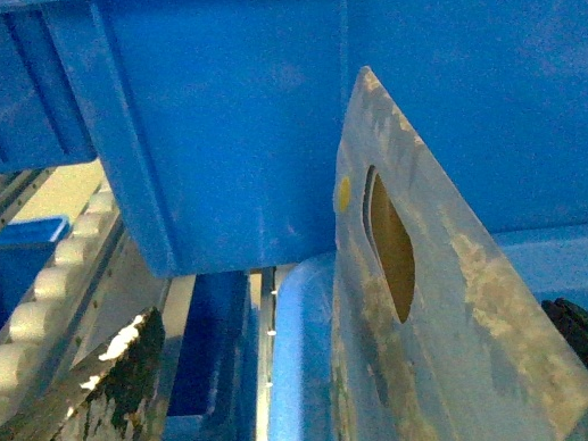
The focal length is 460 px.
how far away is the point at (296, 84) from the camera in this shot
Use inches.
around 8.3 inches
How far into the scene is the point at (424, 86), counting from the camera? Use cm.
around 21.4 centimetres
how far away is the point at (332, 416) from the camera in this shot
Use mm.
around 191 millimetres
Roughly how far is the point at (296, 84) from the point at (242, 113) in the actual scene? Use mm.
around 29 millimetres
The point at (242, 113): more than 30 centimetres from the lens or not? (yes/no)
no
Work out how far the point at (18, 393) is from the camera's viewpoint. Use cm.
around 24.7 centimetres
